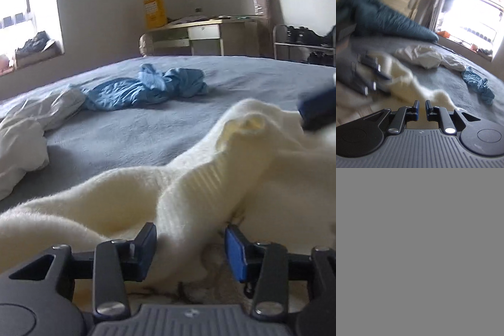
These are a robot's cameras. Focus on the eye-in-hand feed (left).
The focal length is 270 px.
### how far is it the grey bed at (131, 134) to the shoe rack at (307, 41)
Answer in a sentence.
The vector from the grey bed at (131, 134) to the shoe rack at (307, 41) has a length of 152.2 cm.

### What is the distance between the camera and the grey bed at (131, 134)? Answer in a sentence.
Along the camera's viewing axis, the grey bed at (131, 134) is 39.8 cm out.

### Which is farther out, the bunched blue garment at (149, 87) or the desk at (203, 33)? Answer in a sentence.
Measured from the camera, the farther of the bunched blue garment at (149, 87) and the desk at (203, 33) is the desk.

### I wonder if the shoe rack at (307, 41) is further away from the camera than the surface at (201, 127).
yes

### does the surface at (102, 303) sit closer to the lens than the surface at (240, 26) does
yes

